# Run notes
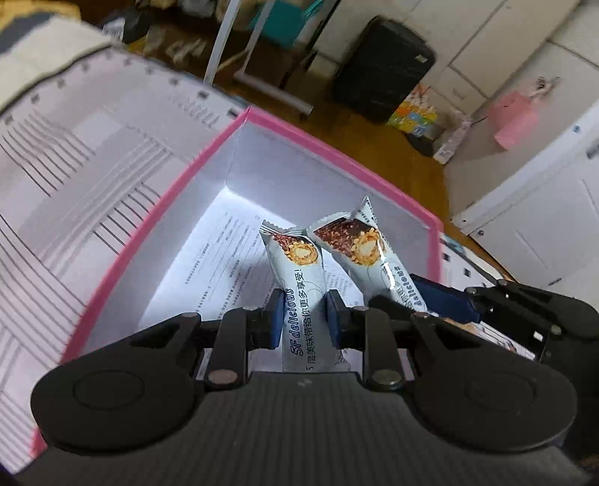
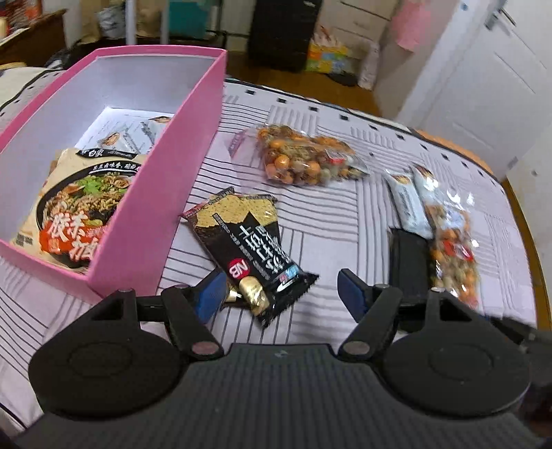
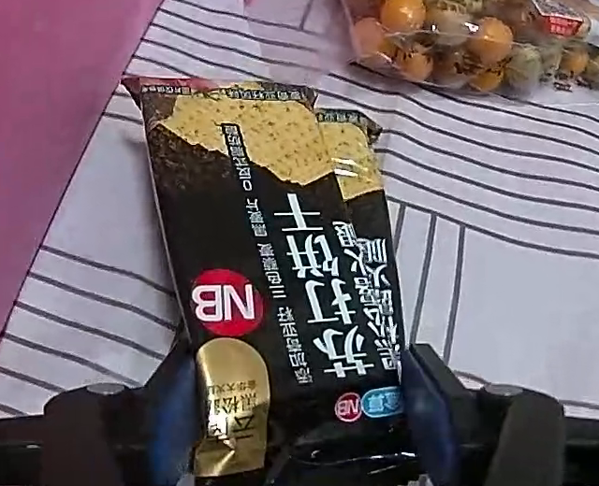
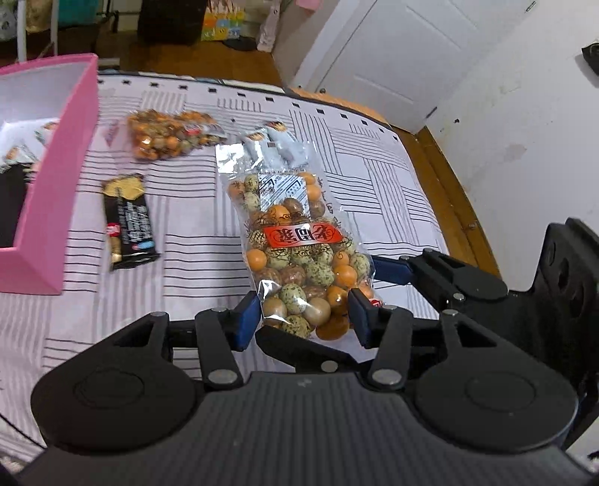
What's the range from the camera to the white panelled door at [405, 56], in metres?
1.186 m
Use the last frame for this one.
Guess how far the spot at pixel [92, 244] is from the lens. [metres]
0.239 m
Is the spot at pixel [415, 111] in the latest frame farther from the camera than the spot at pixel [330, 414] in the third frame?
yes
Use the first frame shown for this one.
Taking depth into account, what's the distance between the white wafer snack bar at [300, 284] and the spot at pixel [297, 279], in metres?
0.003 m
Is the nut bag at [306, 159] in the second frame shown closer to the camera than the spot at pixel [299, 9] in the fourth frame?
yes
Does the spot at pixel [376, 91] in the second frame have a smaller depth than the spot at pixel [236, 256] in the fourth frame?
no
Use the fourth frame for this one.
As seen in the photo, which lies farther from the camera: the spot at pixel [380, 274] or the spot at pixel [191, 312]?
the spot at pixel [191, 312]
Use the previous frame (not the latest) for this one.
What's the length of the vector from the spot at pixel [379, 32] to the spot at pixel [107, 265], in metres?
0.120 m
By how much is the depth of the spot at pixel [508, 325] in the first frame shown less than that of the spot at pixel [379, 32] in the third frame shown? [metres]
0.108 m
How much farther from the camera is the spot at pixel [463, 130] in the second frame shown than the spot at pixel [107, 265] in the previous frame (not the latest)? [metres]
0.910 m
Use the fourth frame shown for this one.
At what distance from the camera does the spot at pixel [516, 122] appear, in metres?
1.119 m
